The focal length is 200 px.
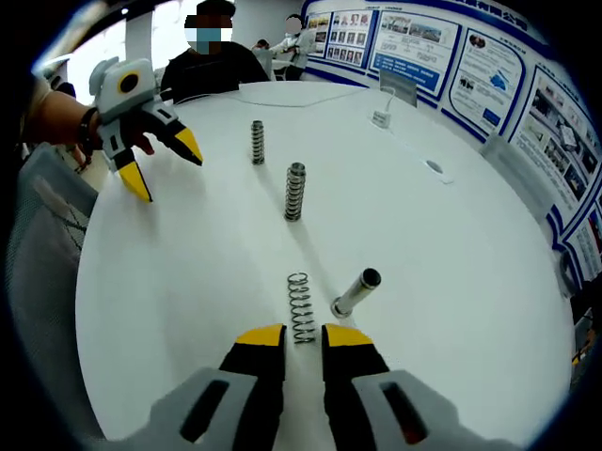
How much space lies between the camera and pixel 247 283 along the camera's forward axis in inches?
5.68

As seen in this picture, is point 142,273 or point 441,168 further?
point 441,168

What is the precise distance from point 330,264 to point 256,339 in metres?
0.10

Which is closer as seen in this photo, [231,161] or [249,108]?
[231,161]

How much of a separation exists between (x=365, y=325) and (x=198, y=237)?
15.9 centimetres

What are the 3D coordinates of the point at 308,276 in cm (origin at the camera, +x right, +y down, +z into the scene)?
(0.3, 3.5, 15.4)

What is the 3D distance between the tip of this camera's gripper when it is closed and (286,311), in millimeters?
20

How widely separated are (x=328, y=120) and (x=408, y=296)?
0.36 m

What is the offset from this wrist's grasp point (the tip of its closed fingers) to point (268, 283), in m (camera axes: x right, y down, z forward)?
(-0.031, -0.023, 0.021)

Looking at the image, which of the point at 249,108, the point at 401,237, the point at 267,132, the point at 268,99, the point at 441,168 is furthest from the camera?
the point at 268,99

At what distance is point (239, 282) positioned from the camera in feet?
0.47

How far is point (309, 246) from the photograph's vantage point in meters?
0.17

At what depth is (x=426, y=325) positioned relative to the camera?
0.443ft

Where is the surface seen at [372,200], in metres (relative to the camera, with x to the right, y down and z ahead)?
(0.079, -0.037, 0.221)

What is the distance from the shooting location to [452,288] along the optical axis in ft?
0.52

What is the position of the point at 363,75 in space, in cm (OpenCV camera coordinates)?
(84.2, -223.4, 207.6)

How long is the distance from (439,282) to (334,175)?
0.579ft

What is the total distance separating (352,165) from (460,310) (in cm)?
22.8

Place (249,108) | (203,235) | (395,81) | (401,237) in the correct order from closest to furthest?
(203,235) < (401,237) < (249,108) < (395,81)

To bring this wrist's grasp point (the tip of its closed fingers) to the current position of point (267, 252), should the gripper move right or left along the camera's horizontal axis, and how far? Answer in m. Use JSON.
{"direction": "left", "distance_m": 0.035}

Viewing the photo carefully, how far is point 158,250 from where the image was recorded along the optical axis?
14.8cm

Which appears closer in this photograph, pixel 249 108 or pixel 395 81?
pixel 249 108

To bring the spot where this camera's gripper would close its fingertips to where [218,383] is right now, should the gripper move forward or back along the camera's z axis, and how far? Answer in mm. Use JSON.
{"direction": "back", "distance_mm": 78}

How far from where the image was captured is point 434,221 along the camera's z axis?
0.711 ft

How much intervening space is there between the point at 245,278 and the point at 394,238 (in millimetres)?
148

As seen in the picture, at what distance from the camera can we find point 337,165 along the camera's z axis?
0.26 m

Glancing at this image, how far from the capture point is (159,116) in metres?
0.15
